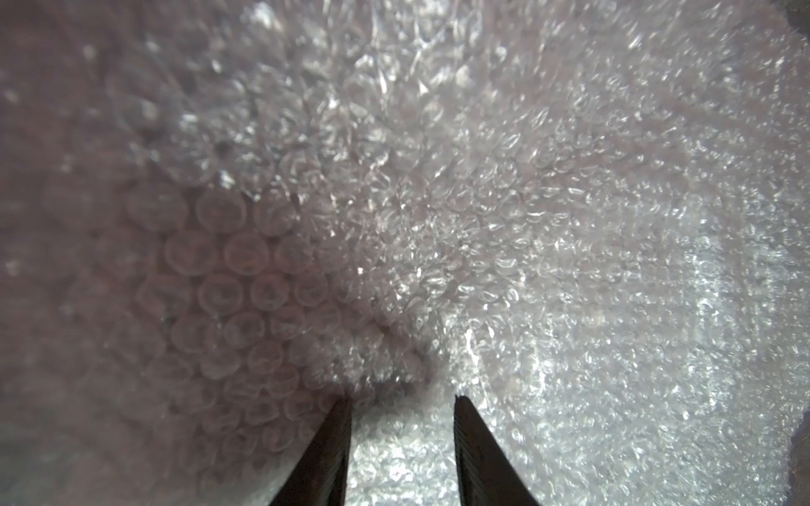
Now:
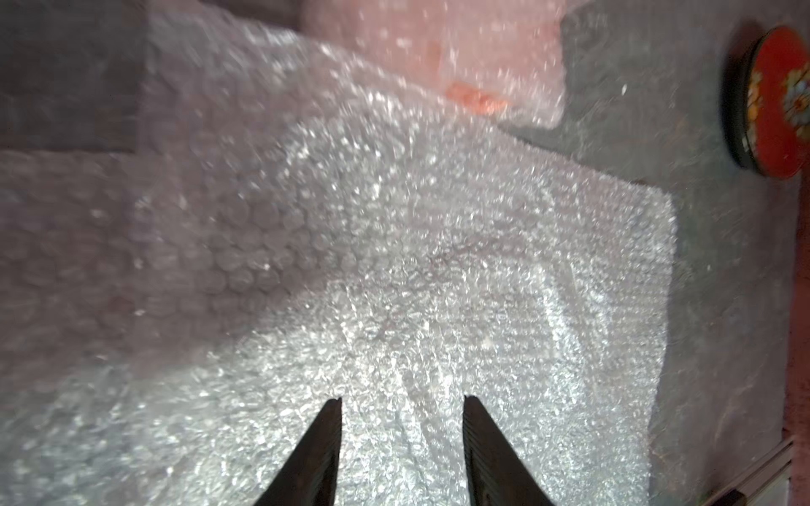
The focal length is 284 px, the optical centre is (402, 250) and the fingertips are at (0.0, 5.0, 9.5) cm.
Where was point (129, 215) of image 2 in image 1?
out of view
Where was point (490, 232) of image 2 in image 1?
[633, 133]
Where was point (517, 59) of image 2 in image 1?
out of view
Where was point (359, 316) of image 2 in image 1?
[418, 258]
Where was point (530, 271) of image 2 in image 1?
[686, 205]
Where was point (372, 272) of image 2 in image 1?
[444, 183]
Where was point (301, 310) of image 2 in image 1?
[323, 240]
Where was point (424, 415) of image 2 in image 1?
[509, 416]
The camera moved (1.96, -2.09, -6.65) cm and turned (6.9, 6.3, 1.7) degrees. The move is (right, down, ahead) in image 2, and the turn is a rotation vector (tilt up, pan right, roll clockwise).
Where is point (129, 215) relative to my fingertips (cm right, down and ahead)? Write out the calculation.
Same point in image 1: out of view, so can't triangulate
Depth by eye ≈ 11.8 cm
Right of the camera = (x - centre x) × depth / focal length = (129 - 402) × 11.8 / 284 = -11.3 cm
Down from the camera = (y - centre y) × depth / focal length = (215 - 250) × 11.8 / 284 = -1.5 cm
Offset = (right, down, depth) - fingertips = (-11.3, -1.5, 11.8) - (0.0, 5.0, 9.5) = (-11.3, -6.5, 2.3) cm
Between the fingers? no
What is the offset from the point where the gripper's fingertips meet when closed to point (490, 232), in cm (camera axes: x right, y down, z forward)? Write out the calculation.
Same point in image 1: (633, 133)
Lens distortion: small
Without the rotation = (633, 133) rotated by (-6.9, -6.3, -1.7) degrees = (575, 173)
Disparity in x = 575 - 490 = 85 px
Pixels from centre = 575 - 402 = 173 px
Depth = (focal length × move right - pixels from centre × move ahead) / disparity = (284 × 1.96 - 173 × (-6.65)) / 85 = (556.64 - (-1150.45)) / 85 = 1707.09 / 85 = 20.1 cm
Right of the camera = (x - centre x) × depth / focal length = (490 - 402) × 20.1 / 284 = 6.2 cm
Down from the camera = (y - centre y) × depth / focal length = (232 - 250) × 20.1 / 284 = -1.3 cm
Offset = (right, down, depth) - fingertips = (6.2, -1.3, 20.1) - (0.0, 5.0, 9.5) = (6.2, -6.3, 10.6) cm
Between the fingers? no
